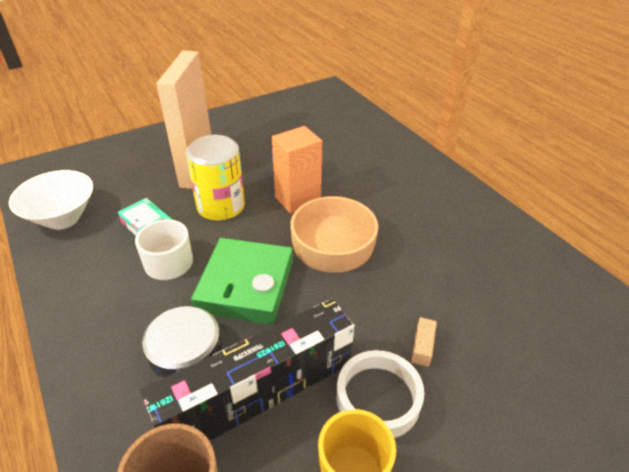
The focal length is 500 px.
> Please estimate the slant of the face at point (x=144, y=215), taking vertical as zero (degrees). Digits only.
90
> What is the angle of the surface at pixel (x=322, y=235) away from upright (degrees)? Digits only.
90
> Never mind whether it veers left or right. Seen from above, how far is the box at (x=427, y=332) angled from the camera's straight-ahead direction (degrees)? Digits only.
16
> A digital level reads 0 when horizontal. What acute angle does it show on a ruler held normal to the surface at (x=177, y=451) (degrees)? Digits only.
4
